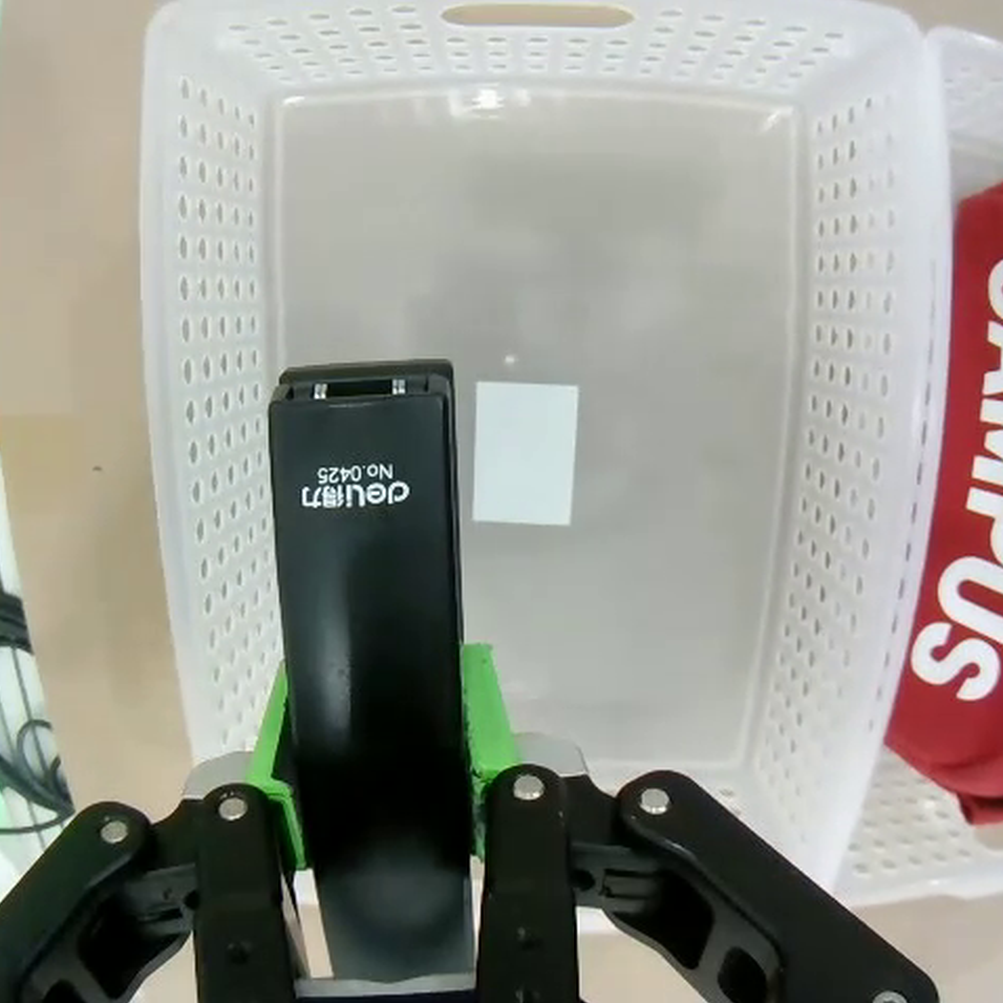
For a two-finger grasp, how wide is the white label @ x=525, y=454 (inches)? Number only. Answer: 1.4
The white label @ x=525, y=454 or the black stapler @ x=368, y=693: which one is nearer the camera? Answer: black stapler
